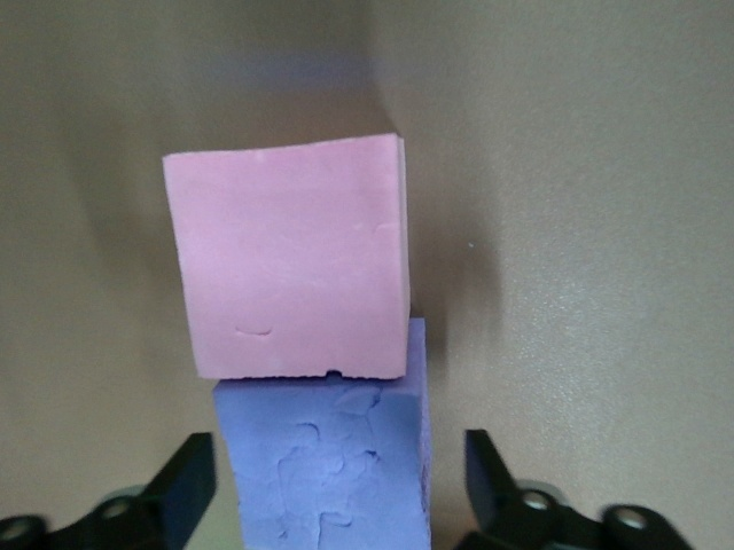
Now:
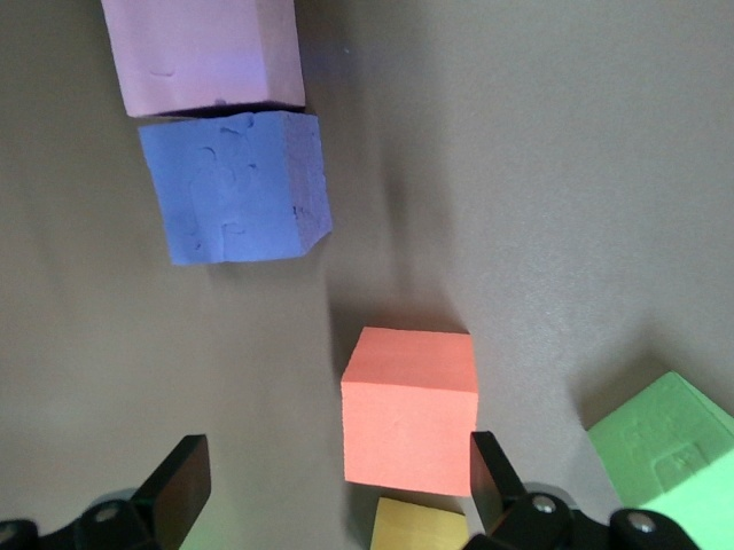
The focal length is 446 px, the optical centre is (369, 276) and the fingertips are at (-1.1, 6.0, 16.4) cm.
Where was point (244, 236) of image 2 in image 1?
[350, 530]
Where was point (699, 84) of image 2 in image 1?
out of view
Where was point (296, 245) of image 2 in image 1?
[422, 547]
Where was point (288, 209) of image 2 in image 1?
[417, 507]
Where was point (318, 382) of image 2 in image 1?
out of view
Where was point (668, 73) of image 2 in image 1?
out of view
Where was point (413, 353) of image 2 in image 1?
out of view
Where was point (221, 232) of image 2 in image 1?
[318, 521]
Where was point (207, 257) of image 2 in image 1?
[294, 547]
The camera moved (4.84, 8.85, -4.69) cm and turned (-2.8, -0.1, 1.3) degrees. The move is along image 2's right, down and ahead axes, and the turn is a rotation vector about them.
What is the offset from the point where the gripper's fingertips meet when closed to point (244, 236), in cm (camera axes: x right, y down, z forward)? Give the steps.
Match in image 1: (350, 530)
Lens distortion: small
Without the rotation = (350, 530) rotated by (2.8, 0.1, -1.3) degrees = (357, 502)
Parallax in y = 502 - 236 = 266 px
Pixels from centre = 502 - 276 = 226 px
Depth = (focal length · move down - pixels from centre · move ahead) / parallax = (446 · 8.85 - 226 · (-4.69)) / 266 = (3947.1 - (-1059.94)) / 266 = 5007.04 / 266 = 18.8 cm
Right of the camera = (x - centre x) · depth / focal length = (244 - 369) · 18.8 / 446 = -5.3 cm
Down from the camera = (y - centre y) · depth / focal length = (236 - 276) · 18.8 / 446 = -1.7 cm
From the fingertips = (right, down, depth) - fingertips = (-5.3, -1.7, 18.8) - (-1.1, 6.0, 16.4) = (-4.2, -7.7, 2.4) cm
Between the fingers? no
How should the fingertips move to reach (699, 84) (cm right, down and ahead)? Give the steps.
Match in image 1: out of view, so can't triangulate
Depth by eye ≈ 19.7 cm
Right of the camera ≈ 14.8 cm
Down from the camera ≈ -8.6 cm
From the fingertips = (right, down, depth) - fingertips = (14.8, -8.6, 19.7) - (-1.1, 6.0, 16.4) = (15.9, -14.6, 3.3) cm
Between the fingers? no
